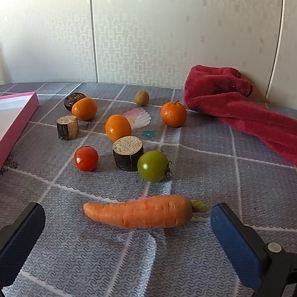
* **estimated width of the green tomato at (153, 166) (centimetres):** 3.3
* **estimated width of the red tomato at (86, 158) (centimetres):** 2.9
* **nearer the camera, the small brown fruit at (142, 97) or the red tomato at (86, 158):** red tomato
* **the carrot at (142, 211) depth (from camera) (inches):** 6.4
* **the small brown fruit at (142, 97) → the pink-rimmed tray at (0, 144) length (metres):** 0.236
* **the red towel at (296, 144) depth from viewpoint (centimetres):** 20.2
